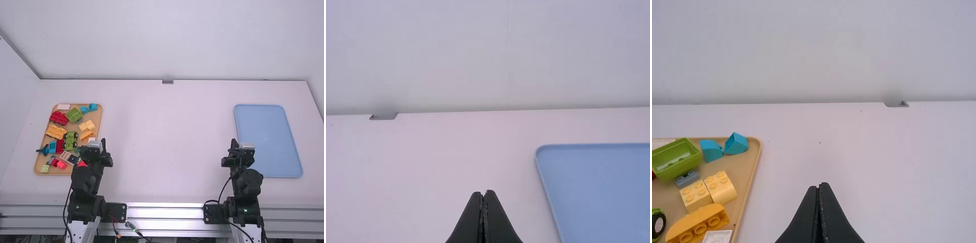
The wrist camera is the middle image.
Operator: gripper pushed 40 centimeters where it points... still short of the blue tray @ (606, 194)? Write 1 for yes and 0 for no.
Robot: 0
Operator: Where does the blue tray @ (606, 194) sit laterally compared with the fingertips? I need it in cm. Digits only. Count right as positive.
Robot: 18.9
